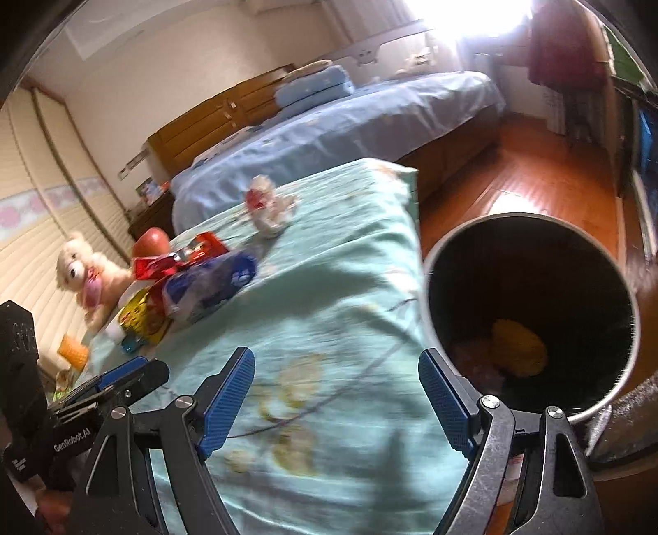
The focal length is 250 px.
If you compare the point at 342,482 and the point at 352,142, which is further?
the point at 352,142

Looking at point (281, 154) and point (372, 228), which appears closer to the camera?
point (372, 228)

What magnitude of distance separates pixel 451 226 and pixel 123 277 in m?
1.062

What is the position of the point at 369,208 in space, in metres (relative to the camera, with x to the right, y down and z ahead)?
(0.038, -0.078, 0.259)

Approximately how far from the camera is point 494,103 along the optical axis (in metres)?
0.989

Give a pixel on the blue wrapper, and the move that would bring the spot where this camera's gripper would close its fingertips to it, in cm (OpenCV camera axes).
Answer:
(210, 288), offset (-11.7, -3.1, 8.8)

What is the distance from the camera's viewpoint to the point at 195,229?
474 millimetres

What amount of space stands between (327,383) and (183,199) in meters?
0.655

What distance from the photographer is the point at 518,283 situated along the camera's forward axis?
0.233m

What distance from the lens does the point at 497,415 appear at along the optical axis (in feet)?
0.200

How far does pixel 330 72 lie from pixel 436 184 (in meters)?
1.123

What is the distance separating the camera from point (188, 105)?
1.750 metres

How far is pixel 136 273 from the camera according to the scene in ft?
0.887

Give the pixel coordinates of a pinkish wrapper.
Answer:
(473, 358)

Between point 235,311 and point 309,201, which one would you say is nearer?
point 235,311

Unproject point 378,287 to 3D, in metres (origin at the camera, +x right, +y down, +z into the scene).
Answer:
(0.032, 0.003, 0.180)

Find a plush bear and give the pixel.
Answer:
[86,268]

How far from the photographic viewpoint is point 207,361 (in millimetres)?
197

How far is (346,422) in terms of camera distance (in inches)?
4.72

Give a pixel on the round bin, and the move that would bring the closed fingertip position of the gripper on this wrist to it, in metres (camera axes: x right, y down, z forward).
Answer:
(531, 218), offset (0.197, -0.101, 0.063)
